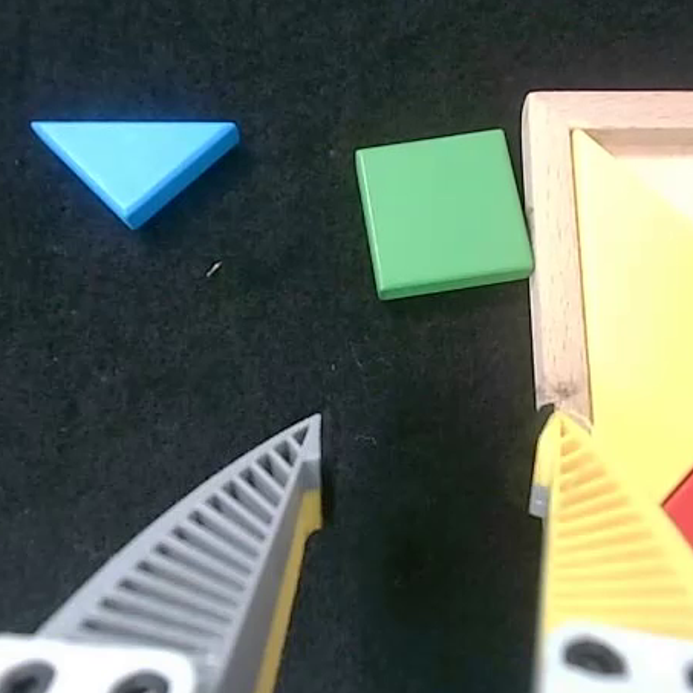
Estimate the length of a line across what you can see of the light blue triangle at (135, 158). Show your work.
True span ≈ 2.5 cm
Opposite edges: (135, 121), (135, 228)
Apparent span = 228 − 121 = 107 px
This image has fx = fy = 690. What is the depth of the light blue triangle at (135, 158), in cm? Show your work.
Depth = focal length × true span ÷ apparent span = 690 × 2.5 ÷ 107 = 16.1 cm
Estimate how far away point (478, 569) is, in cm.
14.5
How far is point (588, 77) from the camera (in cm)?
17.3
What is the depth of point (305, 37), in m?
0.176
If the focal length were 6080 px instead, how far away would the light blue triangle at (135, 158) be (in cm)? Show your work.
Depth = focal length × true span ÷ apparent span = 6080 × 2.5 ÷ 107 = 142.1 cm
